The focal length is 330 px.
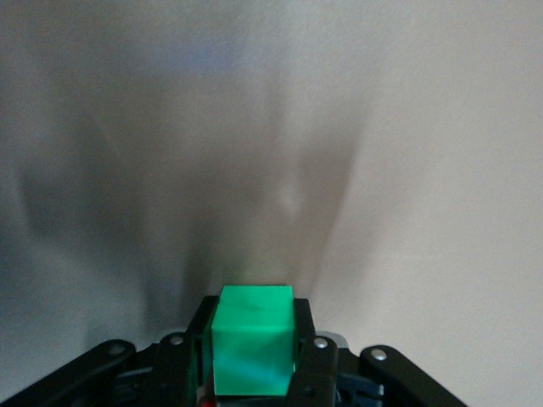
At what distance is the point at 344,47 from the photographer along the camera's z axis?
4.90 inches

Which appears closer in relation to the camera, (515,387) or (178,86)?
(178,86)

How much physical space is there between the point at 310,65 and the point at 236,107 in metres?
0.032

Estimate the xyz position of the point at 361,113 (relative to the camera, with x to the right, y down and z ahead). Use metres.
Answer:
(0.036, -0.039, 0.136)

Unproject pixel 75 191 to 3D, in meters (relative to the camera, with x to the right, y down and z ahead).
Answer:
(-0.080, -0.006, 0.133)

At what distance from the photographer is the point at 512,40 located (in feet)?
0.433

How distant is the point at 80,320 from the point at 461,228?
0.197 metres

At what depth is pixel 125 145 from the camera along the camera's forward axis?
0.128 m

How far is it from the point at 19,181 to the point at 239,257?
0.311 ft

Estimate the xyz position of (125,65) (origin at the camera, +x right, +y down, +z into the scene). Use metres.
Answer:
(-0.053, -0.050, 0.116)

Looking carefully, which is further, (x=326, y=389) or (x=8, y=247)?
(x=8, y=247)

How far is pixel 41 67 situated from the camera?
113 mm

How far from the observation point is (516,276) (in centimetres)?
18.9

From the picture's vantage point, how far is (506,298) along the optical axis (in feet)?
0.642

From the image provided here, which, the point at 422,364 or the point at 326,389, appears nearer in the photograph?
the point at 326,389

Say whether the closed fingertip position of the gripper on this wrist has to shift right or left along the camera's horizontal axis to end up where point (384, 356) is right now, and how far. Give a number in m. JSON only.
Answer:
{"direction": "right", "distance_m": 0.047}

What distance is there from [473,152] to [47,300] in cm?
21.0

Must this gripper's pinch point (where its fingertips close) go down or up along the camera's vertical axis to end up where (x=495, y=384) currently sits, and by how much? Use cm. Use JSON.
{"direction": "down", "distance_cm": 6.3}

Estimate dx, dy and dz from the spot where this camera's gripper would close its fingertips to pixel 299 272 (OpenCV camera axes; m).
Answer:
(0.023, -0.029, 0.001)

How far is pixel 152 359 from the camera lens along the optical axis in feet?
0.369

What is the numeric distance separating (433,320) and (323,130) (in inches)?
5.44

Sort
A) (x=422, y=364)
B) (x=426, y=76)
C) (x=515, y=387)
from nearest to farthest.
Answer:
(x=426, y=76)
(x=422, y=364)
(x=515, y=387)

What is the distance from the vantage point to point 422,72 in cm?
13.3

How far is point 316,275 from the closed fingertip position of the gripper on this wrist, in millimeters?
42

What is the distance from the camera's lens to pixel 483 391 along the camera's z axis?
0.758ft

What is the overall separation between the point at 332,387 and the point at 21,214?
135 mm

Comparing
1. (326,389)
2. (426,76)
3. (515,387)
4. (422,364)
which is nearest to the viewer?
(326,389)
